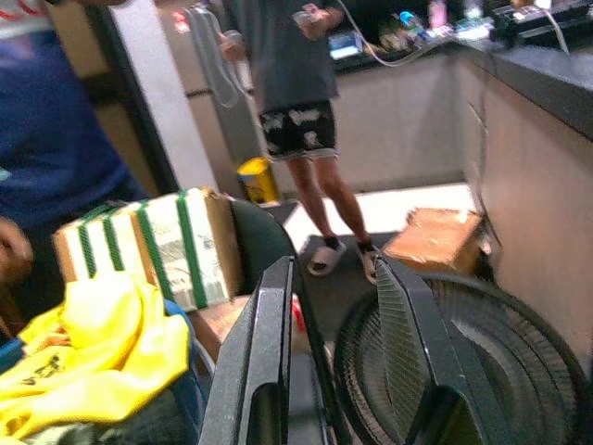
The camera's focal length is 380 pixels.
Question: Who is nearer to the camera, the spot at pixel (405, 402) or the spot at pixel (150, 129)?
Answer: The spot at pixel (405, 402)

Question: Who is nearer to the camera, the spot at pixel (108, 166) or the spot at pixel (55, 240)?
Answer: The spot at pixel (55, 240)

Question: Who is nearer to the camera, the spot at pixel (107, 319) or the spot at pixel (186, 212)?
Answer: The spot at pixel (107, 319)

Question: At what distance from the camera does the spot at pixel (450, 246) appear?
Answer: 111.9 cm

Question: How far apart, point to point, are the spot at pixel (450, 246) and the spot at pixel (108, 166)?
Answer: 93.7 cm

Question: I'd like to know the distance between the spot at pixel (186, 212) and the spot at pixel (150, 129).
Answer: 66.6 cm

